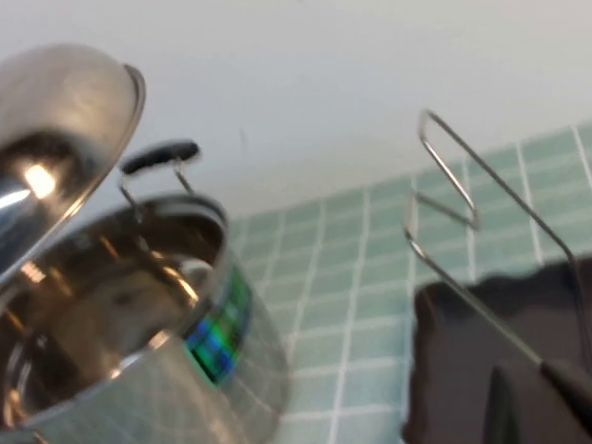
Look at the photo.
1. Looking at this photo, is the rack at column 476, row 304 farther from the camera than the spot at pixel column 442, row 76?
nope
